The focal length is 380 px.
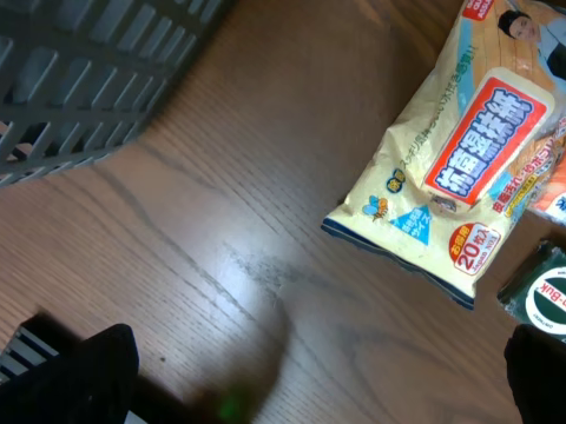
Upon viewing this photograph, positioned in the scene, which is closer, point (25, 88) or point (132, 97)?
point (25, 88)

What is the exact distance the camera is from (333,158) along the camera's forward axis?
309 mm

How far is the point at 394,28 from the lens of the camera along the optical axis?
28.4cm

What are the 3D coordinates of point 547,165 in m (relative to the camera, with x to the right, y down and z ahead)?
(0.181, -0.032, 0.246)

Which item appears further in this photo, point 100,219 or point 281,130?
point 100,219

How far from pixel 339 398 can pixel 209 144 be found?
0.832 ft

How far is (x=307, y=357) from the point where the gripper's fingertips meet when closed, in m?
0.266

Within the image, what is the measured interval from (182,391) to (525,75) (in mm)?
385

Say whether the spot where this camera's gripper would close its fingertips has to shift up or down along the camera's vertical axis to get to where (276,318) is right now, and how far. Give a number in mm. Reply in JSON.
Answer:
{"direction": "down", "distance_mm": 61}

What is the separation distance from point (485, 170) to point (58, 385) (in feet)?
0.871

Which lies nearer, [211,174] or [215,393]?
[211,174]

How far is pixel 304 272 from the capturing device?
32.9 centimetres

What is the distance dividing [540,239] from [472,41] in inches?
6.60

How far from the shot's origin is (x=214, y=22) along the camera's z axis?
295 millimetres

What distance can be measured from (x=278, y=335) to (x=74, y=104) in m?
0.239

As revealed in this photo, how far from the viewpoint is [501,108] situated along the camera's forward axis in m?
0.239

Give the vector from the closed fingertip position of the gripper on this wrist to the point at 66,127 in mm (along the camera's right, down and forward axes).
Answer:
(-122, -79, 119)

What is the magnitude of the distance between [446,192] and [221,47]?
20.8 centimetres

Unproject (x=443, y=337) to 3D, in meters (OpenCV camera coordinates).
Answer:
(0.139, 0.109, 0.318)

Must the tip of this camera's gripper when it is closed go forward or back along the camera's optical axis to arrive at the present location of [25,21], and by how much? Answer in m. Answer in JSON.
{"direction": "forward", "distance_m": 0.047}

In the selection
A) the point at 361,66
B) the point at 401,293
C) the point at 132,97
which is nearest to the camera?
the point at 132,97

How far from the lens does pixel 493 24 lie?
0.228 m

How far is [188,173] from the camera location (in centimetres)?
33.2

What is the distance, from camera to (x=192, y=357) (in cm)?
36.2

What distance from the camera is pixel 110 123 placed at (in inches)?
10.12

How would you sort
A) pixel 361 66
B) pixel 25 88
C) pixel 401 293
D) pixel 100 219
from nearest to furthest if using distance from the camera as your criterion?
1. pixel 25 88
2. pixel 361 66
3. pixel 401 293
4. pixel 100 219

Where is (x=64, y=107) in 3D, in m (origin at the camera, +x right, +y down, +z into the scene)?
(-0.107, -0.051, 0.197)
